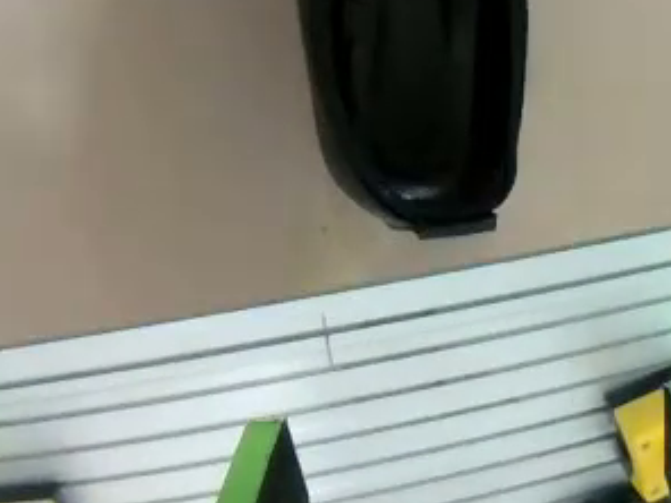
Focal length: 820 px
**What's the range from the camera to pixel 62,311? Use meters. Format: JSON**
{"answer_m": 0.358}

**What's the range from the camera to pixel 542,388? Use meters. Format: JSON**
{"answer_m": 0.591}

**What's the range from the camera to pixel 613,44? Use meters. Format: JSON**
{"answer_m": 0.336}

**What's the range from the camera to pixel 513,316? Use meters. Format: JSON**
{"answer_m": 0.556}

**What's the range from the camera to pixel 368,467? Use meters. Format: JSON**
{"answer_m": 0.602}

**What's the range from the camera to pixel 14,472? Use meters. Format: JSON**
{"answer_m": 0.563}

